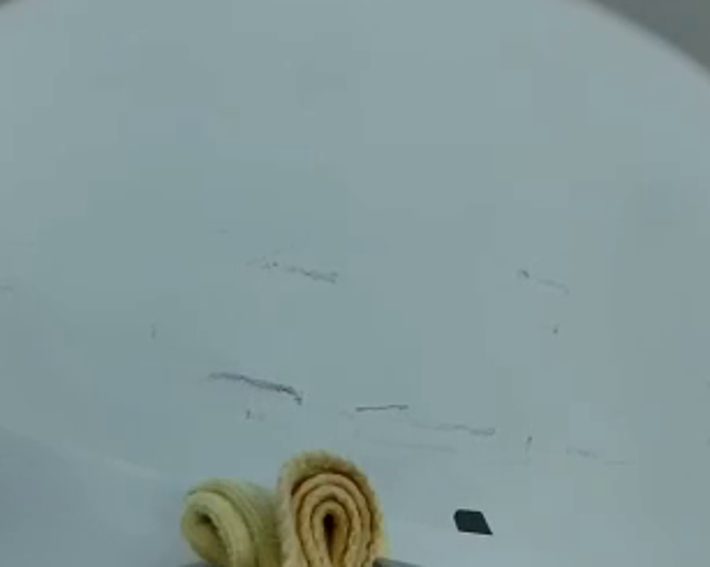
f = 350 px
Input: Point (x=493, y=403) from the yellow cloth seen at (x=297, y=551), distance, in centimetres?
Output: Close to 23.6 cm.
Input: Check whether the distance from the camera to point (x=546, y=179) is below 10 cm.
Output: No.
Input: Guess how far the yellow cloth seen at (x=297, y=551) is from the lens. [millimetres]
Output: It's roughly 67 mm from the lens.
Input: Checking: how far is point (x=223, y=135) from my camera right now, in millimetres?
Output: 248 mm from the camera.
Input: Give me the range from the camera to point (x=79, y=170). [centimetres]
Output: Roughly 25.3 cm.
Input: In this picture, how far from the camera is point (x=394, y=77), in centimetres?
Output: Close to 24.0 cm.
